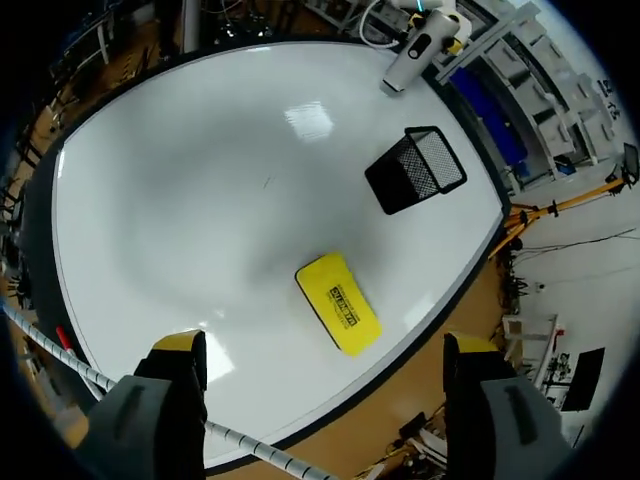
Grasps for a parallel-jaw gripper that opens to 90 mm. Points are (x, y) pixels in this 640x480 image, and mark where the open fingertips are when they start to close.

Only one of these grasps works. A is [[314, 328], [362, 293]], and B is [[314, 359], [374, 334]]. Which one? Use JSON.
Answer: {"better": "A", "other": "off_balance"}

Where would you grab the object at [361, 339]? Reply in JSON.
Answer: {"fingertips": [[308, 323], [360, 287]]}

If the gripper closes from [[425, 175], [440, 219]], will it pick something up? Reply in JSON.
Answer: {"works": true}

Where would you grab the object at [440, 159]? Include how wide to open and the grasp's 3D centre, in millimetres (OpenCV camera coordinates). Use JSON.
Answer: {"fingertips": [[395, 136], [426, 207]], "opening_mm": 90, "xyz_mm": [96, -84, 210]}

